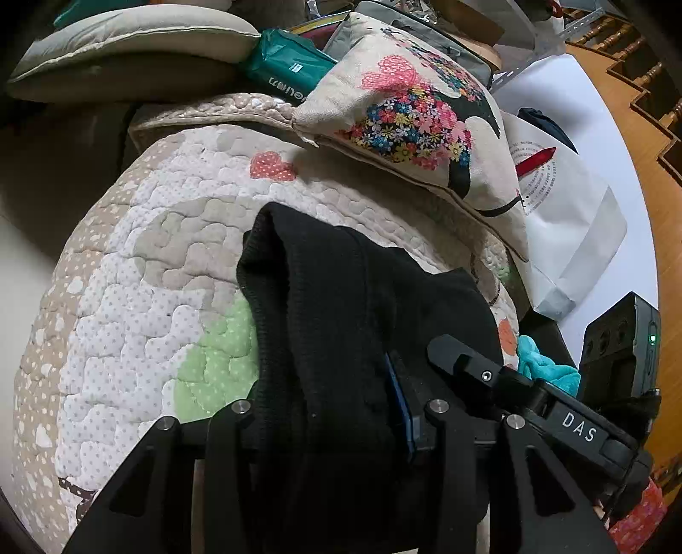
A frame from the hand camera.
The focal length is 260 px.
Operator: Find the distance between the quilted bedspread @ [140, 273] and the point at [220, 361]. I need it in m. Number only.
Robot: 0.070
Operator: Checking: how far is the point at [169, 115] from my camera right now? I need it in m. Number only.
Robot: 0.183
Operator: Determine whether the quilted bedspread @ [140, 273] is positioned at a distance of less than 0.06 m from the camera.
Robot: No.
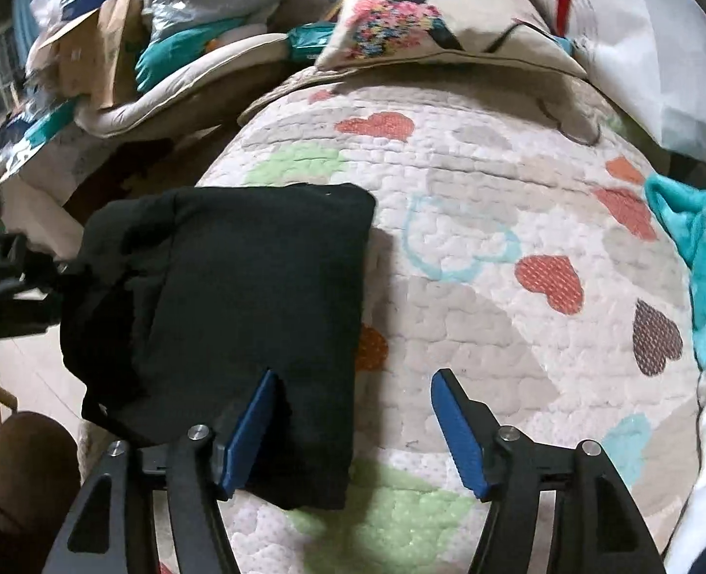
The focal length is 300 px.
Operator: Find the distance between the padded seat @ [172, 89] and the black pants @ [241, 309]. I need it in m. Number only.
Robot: 0.540
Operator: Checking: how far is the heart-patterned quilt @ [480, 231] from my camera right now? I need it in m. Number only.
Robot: 0.227
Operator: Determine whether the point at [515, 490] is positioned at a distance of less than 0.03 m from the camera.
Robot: No.
